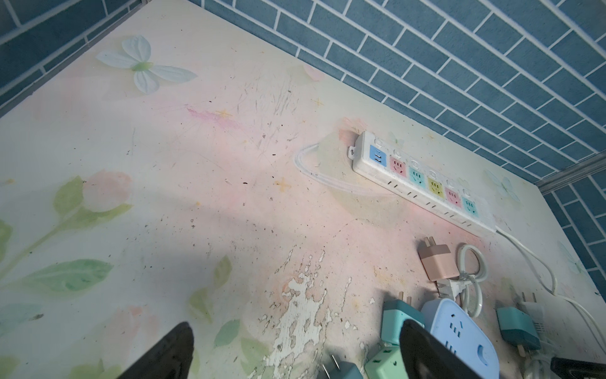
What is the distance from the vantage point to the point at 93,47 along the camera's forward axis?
0.287 meters

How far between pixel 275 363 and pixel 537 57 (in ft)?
2.409

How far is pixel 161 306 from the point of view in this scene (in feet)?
0.615

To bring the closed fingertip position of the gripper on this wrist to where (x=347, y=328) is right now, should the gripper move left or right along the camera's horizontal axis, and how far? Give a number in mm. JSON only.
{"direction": "right", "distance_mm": 58}

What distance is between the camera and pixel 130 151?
0.241 m

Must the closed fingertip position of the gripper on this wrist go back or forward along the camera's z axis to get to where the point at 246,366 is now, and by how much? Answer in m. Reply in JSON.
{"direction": "forward", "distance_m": 0.095}

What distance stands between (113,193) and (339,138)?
33.5cm

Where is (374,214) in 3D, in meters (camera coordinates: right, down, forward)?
(0.125, 0.018, 0.337)

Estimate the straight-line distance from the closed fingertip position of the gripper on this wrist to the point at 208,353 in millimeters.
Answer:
137

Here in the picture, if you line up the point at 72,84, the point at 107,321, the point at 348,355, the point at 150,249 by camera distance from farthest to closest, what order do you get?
the point at 72,84
the point at 348,355
the point at 150,249
the point at 107,321

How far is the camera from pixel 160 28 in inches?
13.96

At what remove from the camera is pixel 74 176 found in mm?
210

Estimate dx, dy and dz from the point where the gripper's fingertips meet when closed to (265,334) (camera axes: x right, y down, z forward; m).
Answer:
(-0.030, 0.069, 0.112)

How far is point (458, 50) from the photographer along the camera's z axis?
1.486 ft

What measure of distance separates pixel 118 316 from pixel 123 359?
0.031 meters

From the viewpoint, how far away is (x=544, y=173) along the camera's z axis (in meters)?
0.674

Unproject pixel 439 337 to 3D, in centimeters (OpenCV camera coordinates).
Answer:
(16.6, 14.5, 24.6)

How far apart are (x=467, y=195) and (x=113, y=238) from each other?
1.803 feet

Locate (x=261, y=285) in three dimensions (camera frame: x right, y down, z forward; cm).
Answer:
(-3.7, 8.2, 22.6)

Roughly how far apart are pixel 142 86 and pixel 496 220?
2.335 feet

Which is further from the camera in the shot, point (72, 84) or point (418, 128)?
point (418, 128)

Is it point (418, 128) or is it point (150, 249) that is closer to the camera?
point (150, 249)

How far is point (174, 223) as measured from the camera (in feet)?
0.731

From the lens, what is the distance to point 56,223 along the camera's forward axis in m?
0.188

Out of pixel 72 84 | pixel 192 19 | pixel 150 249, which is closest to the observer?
pixel 150 249

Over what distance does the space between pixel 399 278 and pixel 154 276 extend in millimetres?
297

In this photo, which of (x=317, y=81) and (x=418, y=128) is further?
(x=418, y=128)
